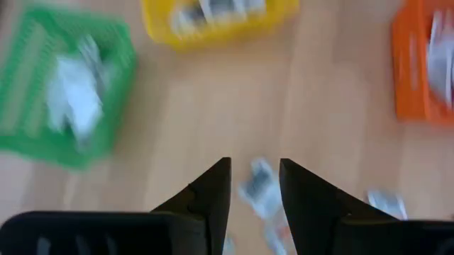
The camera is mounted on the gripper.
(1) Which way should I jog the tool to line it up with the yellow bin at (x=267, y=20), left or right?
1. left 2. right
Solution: 2. right
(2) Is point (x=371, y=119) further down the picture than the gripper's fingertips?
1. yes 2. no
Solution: 2. no
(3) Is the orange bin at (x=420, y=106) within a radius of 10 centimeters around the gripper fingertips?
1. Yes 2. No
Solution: 2. No
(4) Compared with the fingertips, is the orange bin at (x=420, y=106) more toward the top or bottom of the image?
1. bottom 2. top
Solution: 2. top
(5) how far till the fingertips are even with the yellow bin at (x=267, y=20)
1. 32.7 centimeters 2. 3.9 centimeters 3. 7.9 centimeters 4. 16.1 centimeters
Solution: 4. 16.1 centimeters
